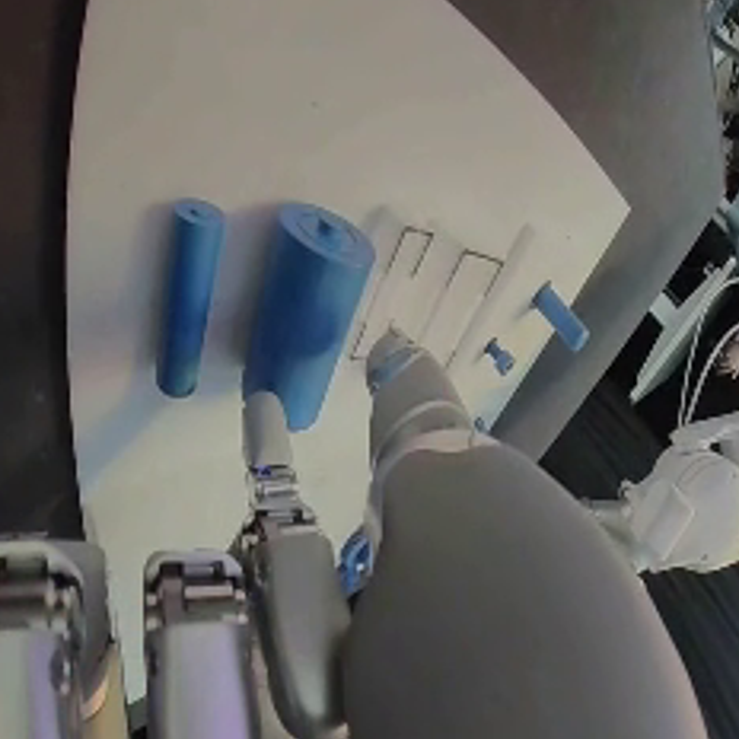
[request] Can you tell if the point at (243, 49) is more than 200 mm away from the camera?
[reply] No
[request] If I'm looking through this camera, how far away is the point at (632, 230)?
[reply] 373 mm
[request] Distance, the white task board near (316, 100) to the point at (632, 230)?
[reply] 369 mm
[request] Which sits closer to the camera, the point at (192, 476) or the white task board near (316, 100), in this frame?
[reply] The white task board near (316, 100)
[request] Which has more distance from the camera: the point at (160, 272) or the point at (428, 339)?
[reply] The point at (428, 339)
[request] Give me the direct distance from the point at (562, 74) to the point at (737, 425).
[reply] 327 mm
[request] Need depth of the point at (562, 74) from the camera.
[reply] 185 mm
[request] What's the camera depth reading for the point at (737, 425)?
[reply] 322 mm
